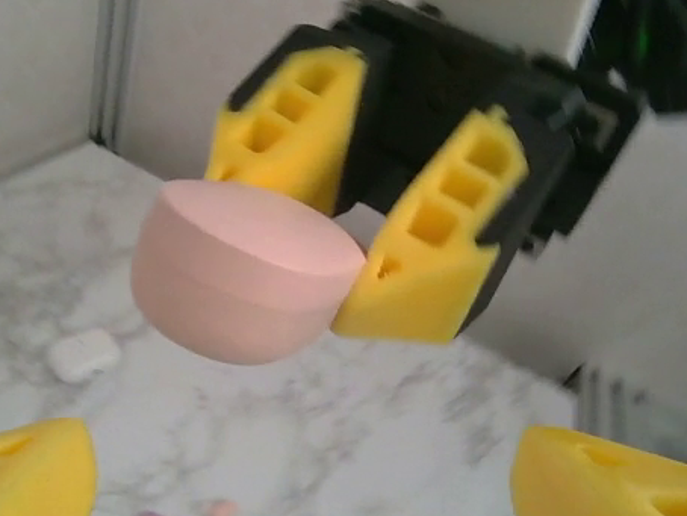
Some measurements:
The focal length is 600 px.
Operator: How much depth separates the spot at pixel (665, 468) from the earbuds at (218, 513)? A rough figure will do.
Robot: 37 centimeters
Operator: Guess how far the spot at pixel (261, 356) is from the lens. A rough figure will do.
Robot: 11 centimeters
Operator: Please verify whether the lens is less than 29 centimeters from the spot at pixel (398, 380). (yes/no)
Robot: no
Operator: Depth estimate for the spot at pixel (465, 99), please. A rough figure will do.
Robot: 18 centimeters
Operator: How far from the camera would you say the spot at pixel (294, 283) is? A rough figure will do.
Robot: 11 centimeters
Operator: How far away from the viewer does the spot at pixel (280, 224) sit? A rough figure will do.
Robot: 12 centimeters
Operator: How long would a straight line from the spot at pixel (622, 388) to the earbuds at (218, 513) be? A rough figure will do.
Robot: 55 centimeters
